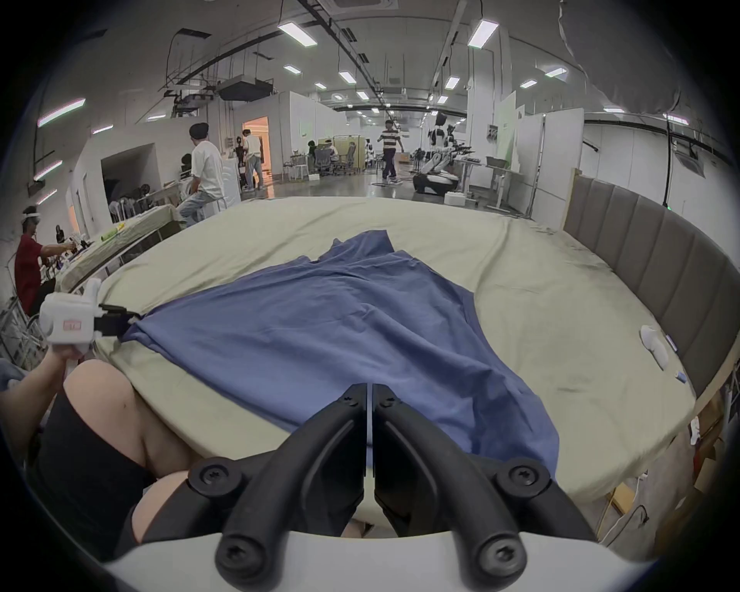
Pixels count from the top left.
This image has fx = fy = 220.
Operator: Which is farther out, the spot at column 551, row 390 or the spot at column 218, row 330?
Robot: the spot at column 218, row 330
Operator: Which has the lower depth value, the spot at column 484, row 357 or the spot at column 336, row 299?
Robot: the spot at column 484, row 357
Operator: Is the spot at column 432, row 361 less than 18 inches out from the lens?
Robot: yes
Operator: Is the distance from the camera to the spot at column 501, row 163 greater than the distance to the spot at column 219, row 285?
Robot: yes
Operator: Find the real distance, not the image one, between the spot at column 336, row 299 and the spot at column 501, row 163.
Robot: 154.3 inches
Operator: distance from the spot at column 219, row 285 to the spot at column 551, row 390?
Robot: 23.3 inches
